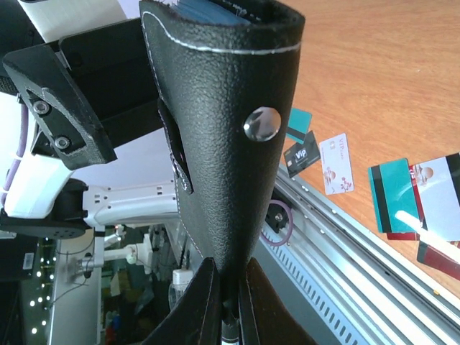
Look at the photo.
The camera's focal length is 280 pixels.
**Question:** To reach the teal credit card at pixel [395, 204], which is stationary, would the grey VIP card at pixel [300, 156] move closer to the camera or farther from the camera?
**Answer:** closer

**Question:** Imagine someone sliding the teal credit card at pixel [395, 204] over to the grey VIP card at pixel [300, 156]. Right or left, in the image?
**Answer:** left

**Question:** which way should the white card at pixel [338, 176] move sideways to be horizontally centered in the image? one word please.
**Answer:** left

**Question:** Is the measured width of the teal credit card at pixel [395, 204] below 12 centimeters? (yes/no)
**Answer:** yes

